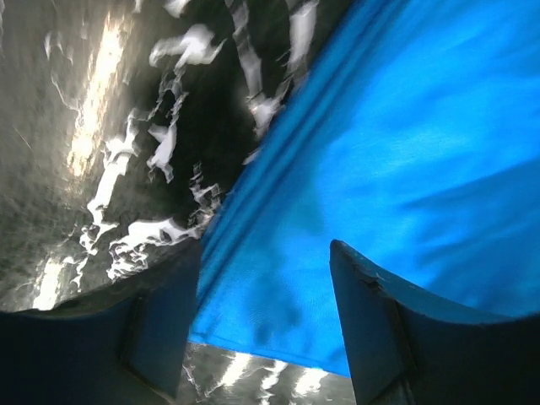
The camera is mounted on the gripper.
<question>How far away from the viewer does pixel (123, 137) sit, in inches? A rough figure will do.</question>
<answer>5</answer>
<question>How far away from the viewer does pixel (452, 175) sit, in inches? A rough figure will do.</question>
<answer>6</answer>
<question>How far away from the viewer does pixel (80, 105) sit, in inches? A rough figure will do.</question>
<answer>5</answer>
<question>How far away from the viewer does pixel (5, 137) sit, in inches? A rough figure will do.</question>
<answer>5</answer>
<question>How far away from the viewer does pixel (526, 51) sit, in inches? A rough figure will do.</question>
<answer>5</answer>
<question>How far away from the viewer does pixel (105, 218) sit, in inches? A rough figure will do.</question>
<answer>5</answer>
